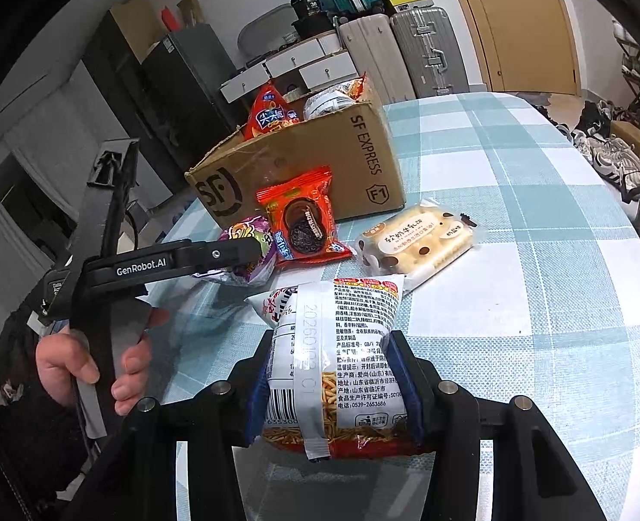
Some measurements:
1. which one closer to camera, the spot at (374,232) or the spot at (388,450)?
a. the spot at (388,450) b. the spot at (374,232)
a
2. Does the spot at (498,202) lie beyond 500 mm of the camera?
a. Yes b. No
b
3. I need to know: is the spot at (271,458) nearer the camera than the spot at (205,294) is?
a. No b. Yes
b
4. Quick check: how far is the spot at (388,450) from the spot at (374,232)?
a. 165 mm b. 73 mm c. 110 mm
a
